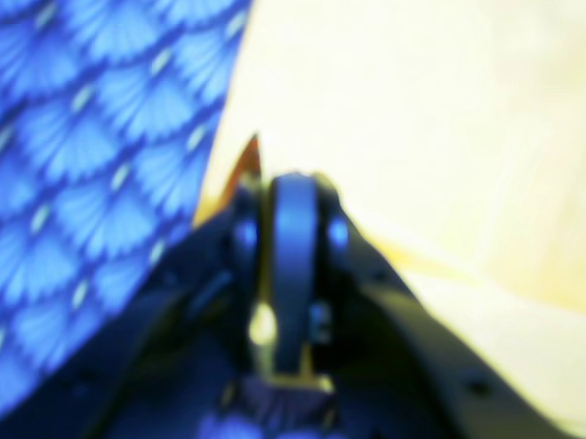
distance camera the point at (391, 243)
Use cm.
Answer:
~17.4cm
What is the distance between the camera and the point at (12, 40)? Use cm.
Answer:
~15.3cm
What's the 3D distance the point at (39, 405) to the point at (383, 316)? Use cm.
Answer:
~5.2cm
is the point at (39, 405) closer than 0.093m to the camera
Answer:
yep
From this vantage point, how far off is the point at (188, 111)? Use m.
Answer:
~0.164m
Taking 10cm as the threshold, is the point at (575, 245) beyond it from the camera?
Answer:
yep
